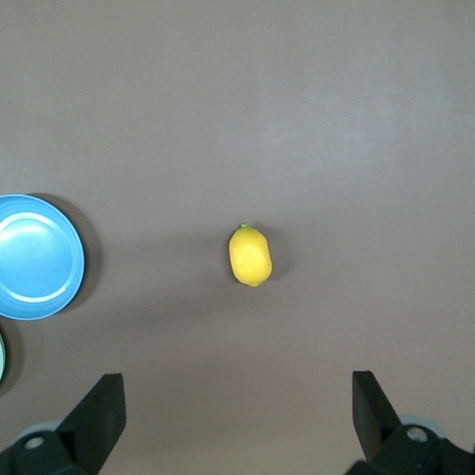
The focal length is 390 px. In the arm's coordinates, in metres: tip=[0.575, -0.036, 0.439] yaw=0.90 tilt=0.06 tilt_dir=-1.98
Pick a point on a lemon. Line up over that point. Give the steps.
Lemon: pixel (250, 257)
Spot straight below the gripper: (270, 237)
Offset right in the image ≈ -0.028 m
Offset up in the image ≈ -0.019 m
Image right, in the arm's axes = (cos(yaw), sin(yaw)) = (cos(0.90), sin(0.90)) = (0.622, 0.783)
Image up, in the arm's axes = (-sin(yaw), cos(yaw)) = (-0.783, 0.622)
Move = offset right × image right + offset up × image up = -0.028 × (0.622, 0.783) + (-0.019) × (-0.783, 0.622) = (-0.003, -0.034) m
Target = tip + move = (0.575, -0.036) + (-0.003, -0.034) = (0.572, -0.070) m
Distance to move = √((-0.003)² + (-0.034)²) = 0.034 m
Lined up already (within 0.02 m)? 0.034 ≥ 0.02, so no
